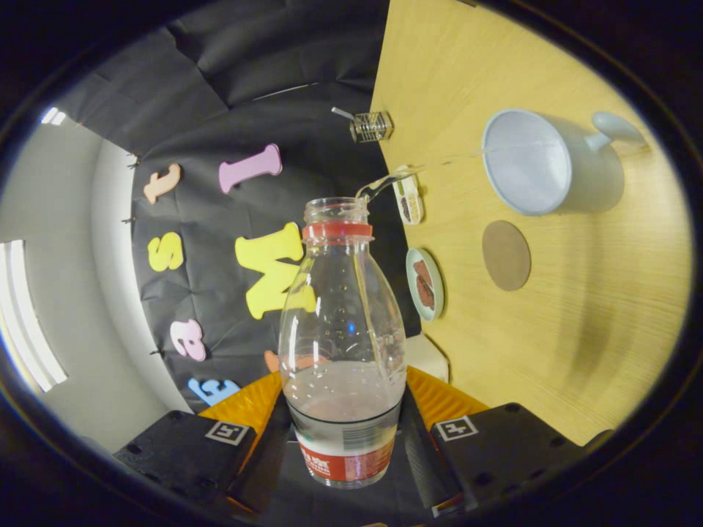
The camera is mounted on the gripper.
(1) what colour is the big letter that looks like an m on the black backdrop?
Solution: it's yellow.
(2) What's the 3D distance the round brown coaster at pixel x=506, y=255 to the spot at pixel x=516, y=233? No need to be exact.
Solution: ~43 mm
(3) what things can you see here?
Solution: a plastic bottle, gripper fingers, a pale blue mug-like container, a brown disc, small dishes, foam letters, a wooden table
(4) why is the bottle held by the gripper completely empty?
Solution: it's not empty, there's some clear liquid in it.
